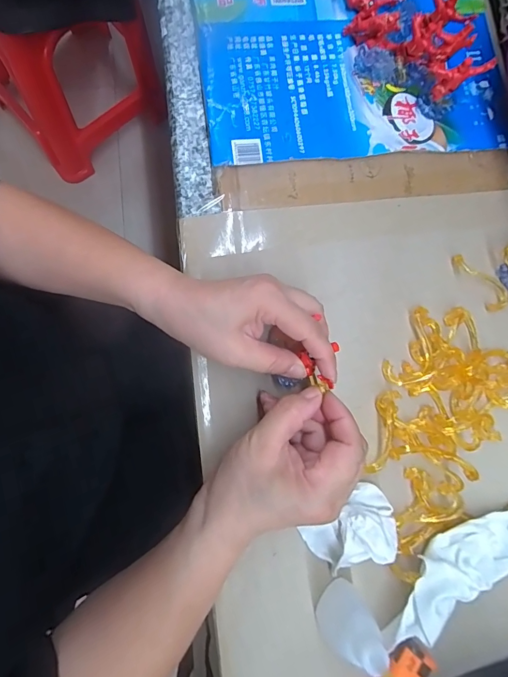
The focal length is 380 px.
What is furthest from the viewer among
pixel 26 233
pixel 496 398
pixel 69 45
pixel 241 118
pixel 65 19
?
pixel 69 45

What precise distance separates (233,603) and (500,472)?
234 millimetres

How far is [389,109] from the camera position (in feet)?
1.104

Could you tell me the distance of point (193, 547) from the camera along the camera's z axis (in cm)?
26.5

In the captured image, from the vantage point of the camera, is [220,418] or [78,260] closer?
[78,260]

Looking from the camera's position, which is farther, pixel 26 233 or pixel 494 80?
pixel 494 80

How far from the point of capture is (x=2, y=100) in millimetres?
923

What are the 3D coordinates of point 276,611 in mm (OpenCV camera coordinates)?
(12, 191, 319)

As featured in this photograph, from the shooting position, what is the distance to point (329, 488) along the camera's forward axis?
0.794 feet

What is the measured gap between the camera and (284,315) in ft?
0.818

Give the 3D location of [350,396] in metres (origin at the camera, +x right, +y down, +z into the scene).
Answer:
(0.072, 0.039, 0.320)

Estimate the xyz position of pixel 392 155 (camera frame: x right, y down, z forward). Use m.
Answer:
(0.126, -0.172, 0.338)

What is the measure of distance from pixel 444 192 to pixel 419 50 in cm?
12.6

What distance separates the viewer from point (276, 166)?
1.044 feet

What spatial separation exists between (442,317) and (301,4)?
1.065 feet

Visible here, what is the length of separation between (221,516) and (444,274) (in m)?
0.265

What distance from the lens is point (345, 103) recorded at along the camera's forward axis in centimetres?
32.8

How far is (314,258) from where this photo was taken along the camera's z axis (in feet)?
1.063

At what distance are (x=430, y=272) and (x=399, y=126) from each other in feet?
0.454

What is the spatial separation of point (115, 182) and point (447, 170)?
95.2cm

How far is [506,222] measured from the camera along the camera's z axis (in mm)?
358

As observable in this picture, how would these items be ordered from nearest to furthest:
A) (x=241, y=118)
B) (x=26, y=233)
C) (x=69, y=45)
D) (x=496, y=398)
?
1. (x=26, y=233)
2. (x=241, y=118)
3. (x=496, y=398)
4. (x=69, y=45)

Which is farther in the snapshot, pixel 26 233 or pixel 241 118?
pixel 241 118
